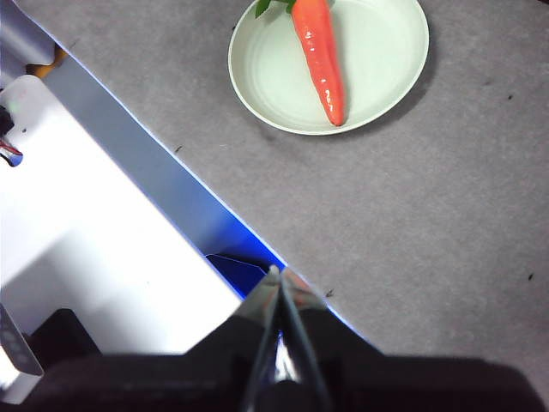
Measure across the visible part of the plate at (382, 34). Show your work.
True size: about 19.2 cm
Edge pixels: (229, 67), (422, 67)
Apparent size = 422 - 229 = 193 px
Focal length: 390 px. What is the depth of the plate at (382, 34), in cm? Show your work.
Distance = focal length * true size / apparent size = 390 * 19.2 / 193 = 38.8 cm
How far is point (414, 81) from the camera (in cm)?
35.4
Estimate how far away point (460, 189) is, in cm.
34.2
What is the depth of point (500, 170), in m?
0.34
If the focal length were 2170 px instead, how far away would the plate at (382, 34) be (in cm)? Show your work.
Distance = focal length * true size / apparent size = 2170 * 19.2 / 193 = 215.9 cm
